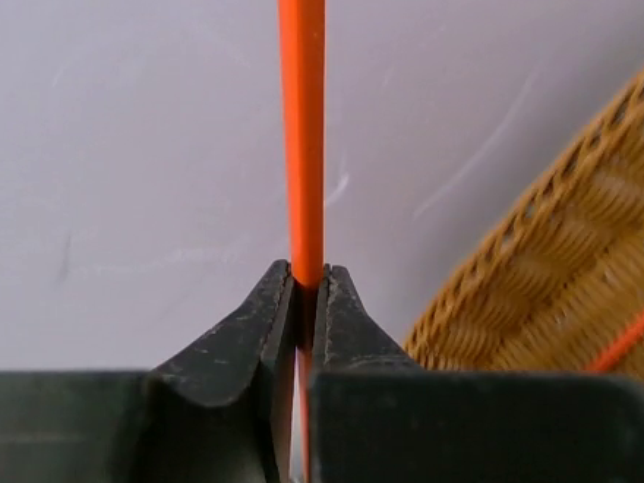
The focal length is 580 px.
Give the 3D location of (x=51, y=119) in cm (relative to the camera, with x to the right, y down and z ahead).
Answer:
(-10.6, -4.8, 22.4)

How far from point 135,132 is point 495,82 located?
0.16 meters

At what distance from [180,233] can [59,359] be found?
111mm

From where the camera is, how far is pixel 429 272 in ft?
1.15

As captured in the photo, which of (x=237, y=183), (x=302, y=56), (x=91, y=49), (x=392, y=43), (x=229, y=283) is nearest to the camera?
(x=302, y=56)

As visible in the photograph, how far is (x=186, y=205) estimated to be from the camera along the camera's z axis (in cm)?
27.0

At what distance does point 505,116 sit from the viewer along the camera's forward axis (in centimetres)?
28.0

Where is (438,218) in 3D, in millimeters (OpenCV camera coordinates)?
(65, -13, 319)

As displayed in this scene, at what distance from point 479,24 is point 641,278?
0.14 m

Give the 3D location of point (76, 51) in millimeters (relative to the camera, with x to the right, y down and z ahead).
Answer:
(-90, -69, 208)

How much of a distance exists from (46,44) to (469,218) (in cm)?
22.6

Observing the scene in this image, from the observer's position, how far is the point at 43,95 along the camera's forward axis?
216 mm

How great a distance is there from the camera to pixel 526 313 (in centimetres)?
31.6

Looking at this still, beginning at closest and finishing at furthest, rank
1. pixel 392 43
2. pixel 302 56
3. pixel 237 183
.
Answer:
1. pixel 302 56
2. pixel 392 43
3. pixel 237 183

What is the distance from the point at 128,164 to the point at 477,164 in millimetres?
173

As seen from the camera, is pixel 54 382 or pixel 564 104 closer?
pixel 54 382

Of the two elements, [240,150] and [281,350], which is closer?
[281,350]

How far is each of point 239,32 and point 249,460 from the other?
0.19 m

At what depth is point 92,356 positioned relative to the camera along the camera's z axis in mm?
328

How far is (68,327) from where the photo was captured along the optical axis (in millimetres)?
306

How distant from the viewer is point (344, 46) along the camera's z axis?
0.23m

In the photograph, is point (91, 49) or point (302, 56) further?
point (91, 49)

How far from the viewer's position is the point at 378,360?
8.5 cm
